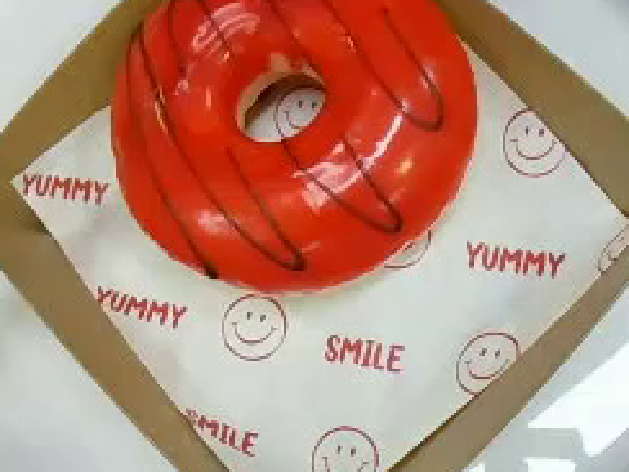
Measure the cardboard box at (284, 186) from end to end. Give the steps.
Real size ≈ 14.7 cm
Endpoints: (103, 18), (520, 406)
Size in the image = √((520 − 103)² + (406 − 18)²) = 570 px
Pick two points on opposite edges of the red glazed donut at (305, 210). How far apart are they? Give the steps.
Real size ≈ 8.9 cm
Endpoints: (146, 227), (436, 9)
Size in the image = √((436 − 146)² + (227 − 9)²) = 363 px
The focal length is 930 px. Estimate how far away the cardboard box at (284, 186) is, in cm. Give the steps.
Distance = focal length × real size / size in the image = 930 × 14.7 / 570 = 24.0 cm
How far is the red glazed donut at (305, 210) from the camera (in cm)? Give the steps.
Distance = focal length × real size / size in the image = 930 × 8.9 / 363 = 22.8 cm
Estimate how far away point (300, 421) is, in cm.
23.3
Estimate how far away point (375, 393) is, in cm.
23.3
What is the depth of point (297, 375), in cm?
23.5
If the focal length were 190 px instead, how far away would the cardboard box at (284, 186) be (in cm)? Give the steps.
Distance = focal length × real size / size in the image = 190 × 14.7 / 570 = 4.9 cm
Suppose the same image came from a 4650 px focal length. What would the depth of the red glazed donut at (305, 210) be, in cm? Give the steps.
Distance = focal length × real size / size in the image = 4650 × 8.9 / 363 = 114.0 cm
